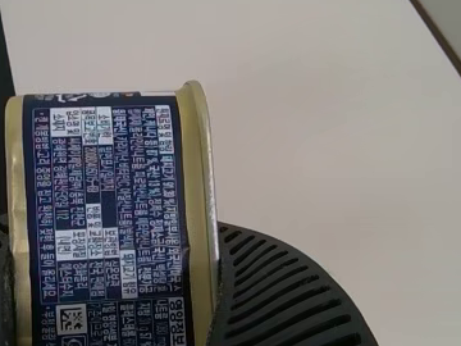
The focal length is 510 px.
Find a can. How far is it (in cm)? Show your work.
Position in the image: (113, 217)
Opposite edges: (14, 273), (218, 262)
Size in the image = sqrt((218 - 14)^2 + (273 - 262)^2) = 204 px
Real size: about 4.4 cm
Depth = focal length * real size / size in the image = 510 * 4.4 / 204 = 11.0 cm
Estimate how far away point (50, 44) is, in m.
0.327
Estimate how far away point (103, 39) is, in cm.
33.4
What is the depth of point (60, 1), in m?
0.344
